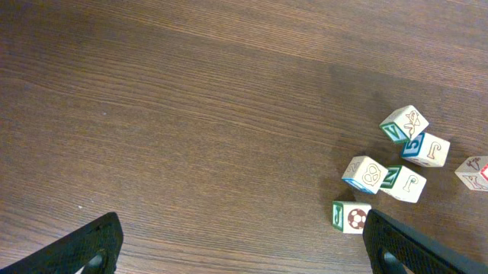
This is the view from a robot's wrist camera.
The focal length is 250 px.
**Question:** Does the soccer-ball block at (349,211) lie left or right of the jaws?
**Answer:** The answer is right.

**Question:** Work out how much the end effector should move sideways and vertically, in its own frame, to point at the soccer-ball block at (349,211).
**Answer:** It's 4.4 inches to the right and 4.4 inches down.

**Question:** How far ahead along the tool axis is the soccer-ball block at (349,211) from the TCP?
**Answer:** About 5.0 inches along the axis.

